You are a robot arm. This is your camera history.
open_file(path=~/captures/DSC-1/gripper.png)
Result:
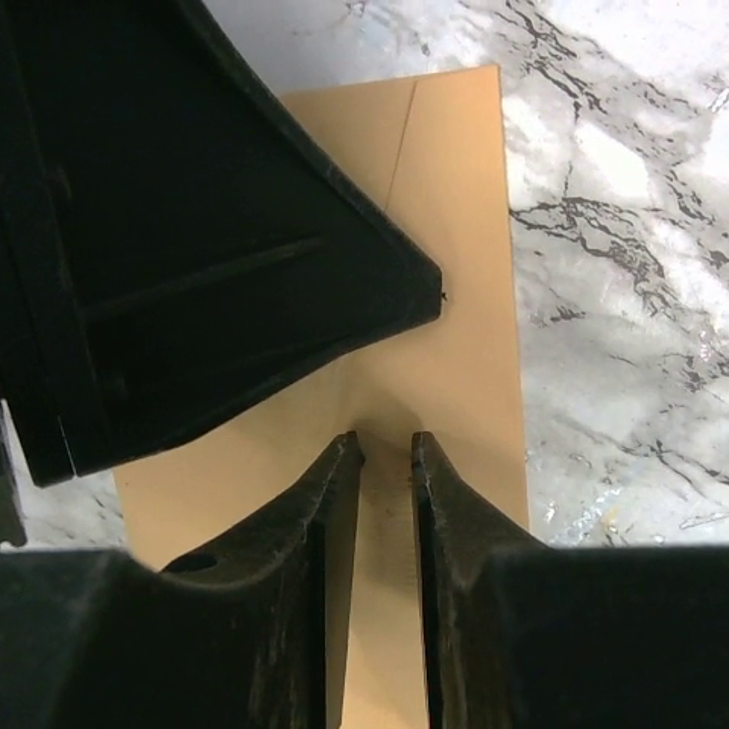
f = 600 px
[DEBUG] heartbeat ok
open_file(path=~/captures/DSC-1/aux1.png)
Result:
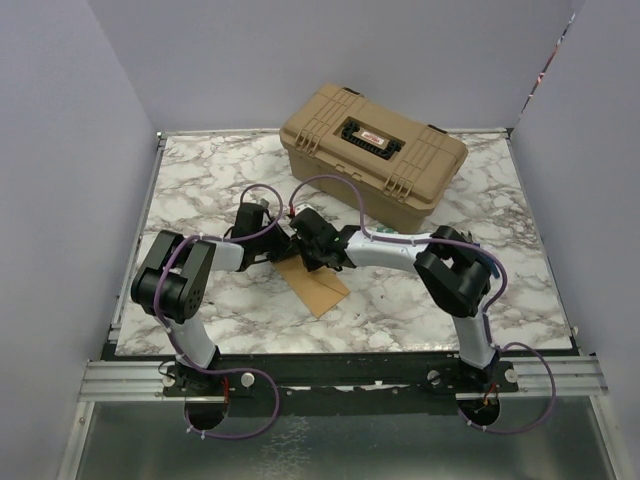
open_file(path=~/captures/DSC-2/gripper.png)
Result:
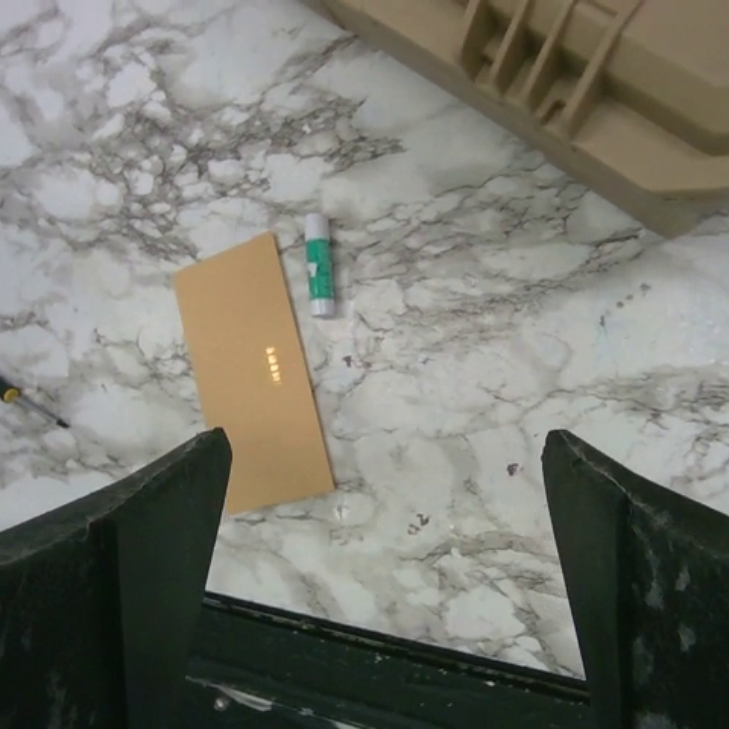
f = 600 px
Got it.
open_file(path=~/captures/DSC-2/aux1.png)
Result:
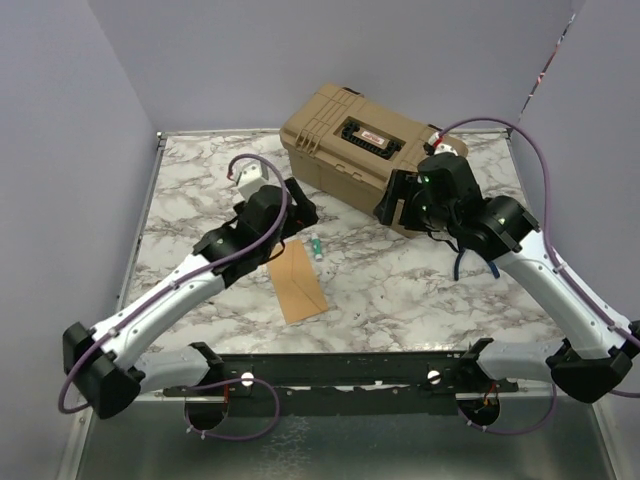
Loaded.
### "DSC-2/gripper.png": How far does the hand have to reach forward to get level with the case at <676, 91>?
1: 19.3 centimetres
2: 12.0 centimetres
2

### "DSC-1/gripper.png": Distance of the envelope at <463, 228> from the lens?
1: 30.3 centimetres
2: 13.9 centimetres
2

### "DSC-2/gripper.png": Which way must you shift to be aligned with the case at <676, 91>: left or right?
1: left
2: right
2

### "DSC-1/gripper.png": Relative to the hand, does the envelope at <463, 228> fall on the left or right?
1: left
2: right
2

